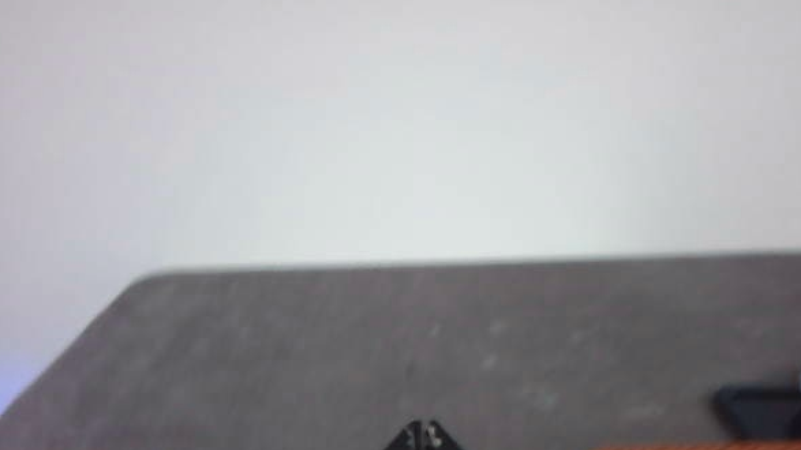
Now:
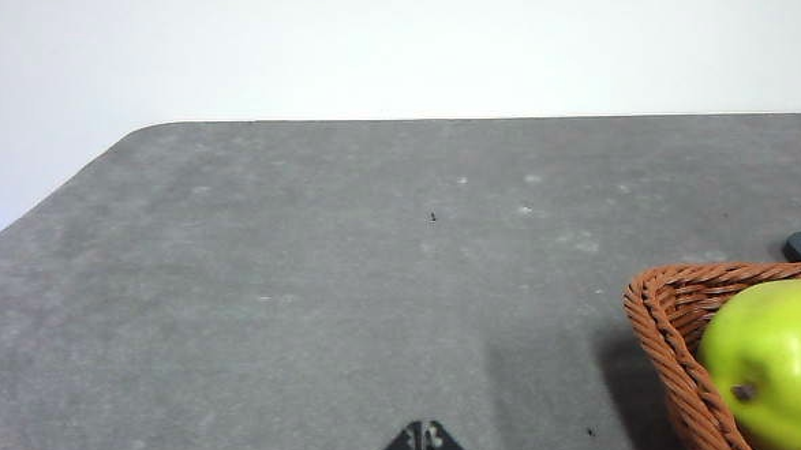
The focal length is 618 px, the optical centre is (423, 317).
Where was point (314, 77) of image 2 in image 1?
[302, 230]
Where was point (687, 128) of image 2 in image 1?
[631, 272]
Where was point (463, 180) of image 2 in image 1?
[435, 330]
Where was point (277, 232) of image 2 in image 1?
[271, 390]
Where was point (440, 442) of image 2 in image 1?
on the gripper
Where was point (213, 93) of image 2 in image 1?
[210, 244]
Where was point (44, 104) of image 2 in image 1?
[52, 255]
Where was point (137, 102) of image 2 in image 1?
[139, 253]
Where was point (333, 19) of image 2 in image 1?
[319, 184]
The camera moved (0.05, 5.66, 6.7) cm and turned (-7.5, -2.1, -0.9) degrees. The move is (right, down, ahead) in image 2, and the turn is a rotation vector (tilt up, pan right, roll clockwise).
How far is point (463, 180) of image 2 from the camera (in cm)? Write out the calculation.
Same point in image 1: (435, 330)
Lens distortion: small
Corrected for the turn = (435, 330) rotated by (7.5, 2.1, 0.9) degrees = (458, 249)
Shift in y = 249 - 180 = 69 px
Pixels from centre = 249 - 317 = -68 px
Depth = (focal length * move down - pixels from centre * move ahead) / shift = (618 * 5.66 - (-68) * 6.7) / 69 = (3497.88 - (-455.6)) / 69 = 3953.48 / 69 = 57.3 cm
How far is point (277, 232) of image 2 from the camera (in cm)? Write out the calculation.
Same point in image 1: (271, 390)
Lens distortion: small
Corrected for the turn = (271, 390) rotated by (7.5, 2.1, 0.9) degrees = (295, 306)
Shift in y = 306 - 232 = 74 px
Pixels from centre = 306 - 317 = -11 px
Depth = (focal length * move down - pixels from centre * move ahead) / shift = (618 * 5.66 - (-11) * 6.7) / 74 = (3497.88 - (-73.7)) / 74 = 3571.58 / 74 = 48.3 cm
